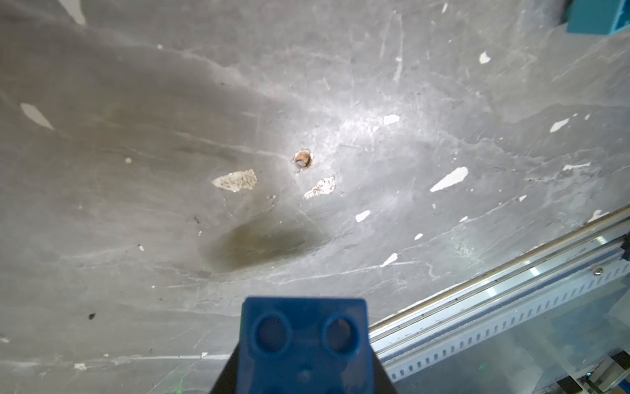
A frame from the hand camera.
1. How much extra distance from the camera does the spot at <105, 281> have compared with the spot at <265, 90>? Measure in meters. Number only.
0.025
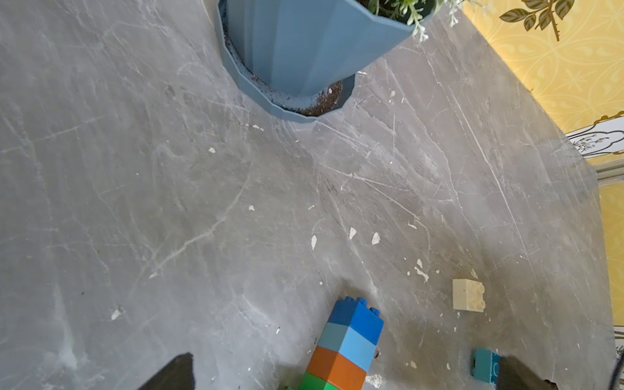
2. How much extra distance from the camera does the spot at <267, 278> have compared with the spot at <355, 32>? Measure in meters. Number only.
0.059
